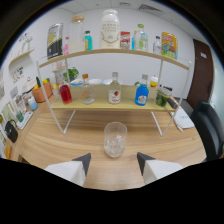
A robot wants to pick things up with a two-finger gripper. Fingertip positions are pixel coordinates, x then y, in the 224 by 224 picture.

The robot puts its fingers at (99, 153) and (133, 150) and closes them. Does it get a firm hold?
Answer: No

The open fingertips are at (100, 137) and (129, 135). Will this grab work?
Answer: Yes

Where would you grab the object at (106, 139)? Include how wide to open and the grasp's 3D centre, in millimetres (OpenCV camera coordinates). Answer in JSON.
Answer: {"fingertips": [[101, 135], [129, 136]], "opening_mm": 83, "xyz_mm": [10, 69, 245]}

